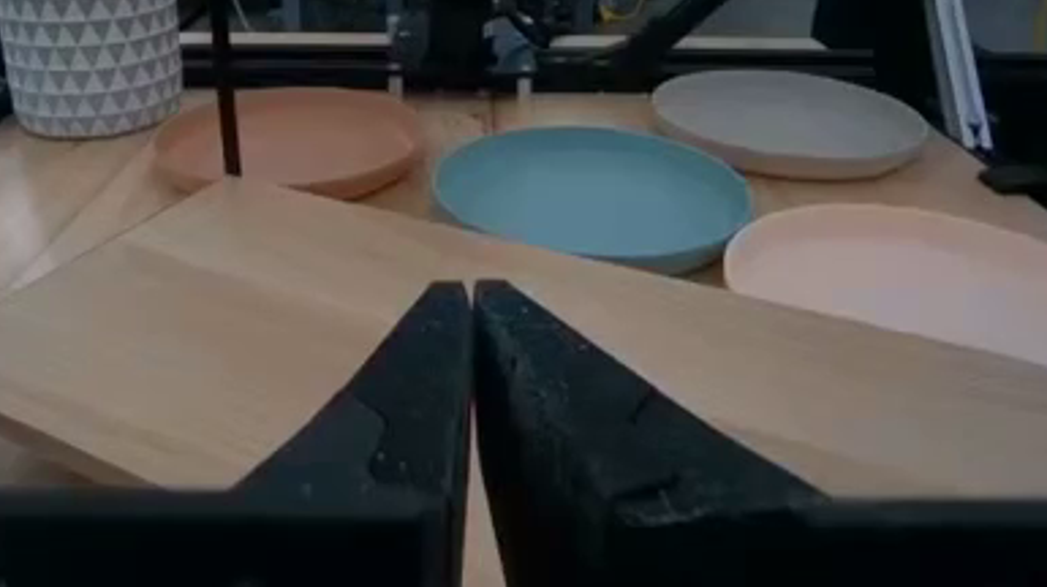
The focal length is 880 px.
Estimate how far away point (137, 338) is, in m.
0.34
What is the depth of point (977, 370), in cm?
32.4
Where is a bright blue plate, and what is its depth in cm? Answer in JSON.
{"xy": [605, 194], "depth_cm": 58.8}
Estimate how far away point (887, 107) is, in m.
0.70
